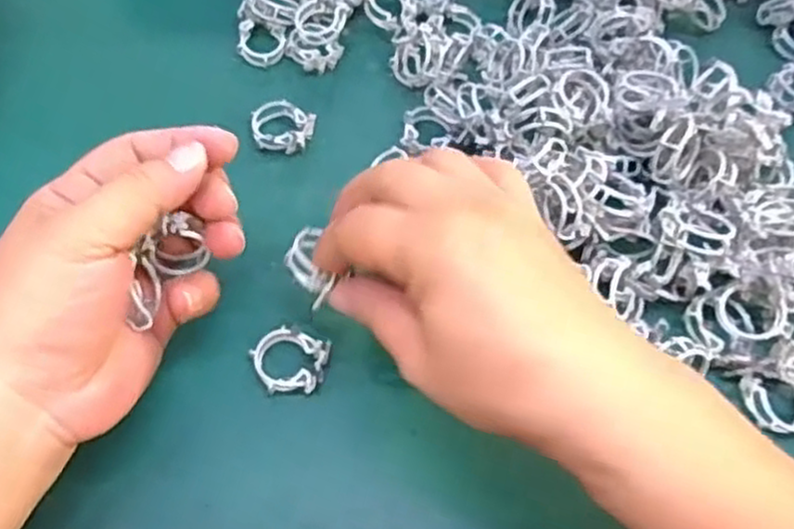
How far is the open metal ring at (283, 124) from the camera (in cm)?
36.4
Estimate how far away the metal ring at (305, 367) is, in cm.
30.6
